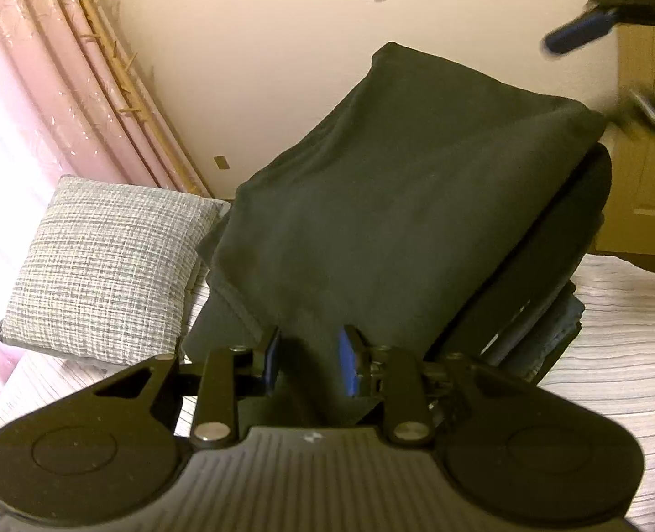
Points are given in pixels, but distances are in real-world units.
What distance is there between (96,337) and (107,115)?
136.4cm

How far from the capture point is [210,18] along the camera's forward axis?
47.15 inches

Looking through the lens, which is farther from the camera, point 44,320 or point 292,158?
point 44,320

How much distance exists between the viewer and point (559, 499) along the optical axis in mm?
37

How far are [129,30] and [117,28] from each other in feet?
0.254

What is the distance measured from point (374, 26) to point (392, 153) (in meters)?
1.167

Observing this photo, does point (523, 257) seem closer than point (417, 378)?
No

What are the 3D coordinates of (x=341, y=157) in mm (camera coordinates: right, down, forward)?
(11, -87, 267)

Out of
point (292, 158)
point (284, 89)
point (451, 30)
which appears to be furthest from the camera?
point (284, 89)

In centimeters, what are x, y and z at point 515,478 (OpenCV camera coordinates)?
(3.4, 3.8, 4.6)

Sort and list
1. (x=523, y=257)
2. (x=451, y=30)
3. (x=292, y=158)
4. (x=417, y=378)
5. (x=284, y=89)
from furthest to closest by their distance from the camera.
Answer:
(x=284, y=89) > (x=451, y=30) > (x=292, y=158) > (x=523, y=257) > (x=417, y=378)

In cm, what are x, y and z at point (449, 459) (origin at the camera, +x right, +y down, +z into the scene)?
(2.3, 3.6, 5.3)

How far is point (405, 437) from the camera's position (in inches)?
2.43

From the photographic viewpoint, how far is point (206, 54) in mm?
1353

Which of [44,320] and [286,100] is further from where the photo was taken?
[286,100]

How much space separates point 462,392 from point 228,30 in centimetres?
165.1

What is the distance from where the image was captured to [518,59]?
3.108 feet

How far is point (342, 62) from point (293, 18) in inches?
11.07

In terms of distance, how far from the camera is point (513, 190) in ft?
0.531

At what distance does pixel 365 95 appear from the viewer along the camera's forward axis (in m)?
0.283

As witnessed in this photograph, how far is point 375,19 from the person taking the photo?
1.033 meters

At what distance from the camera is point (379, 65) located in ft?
0.953

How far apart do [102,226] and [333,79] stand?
113.1 centimetres
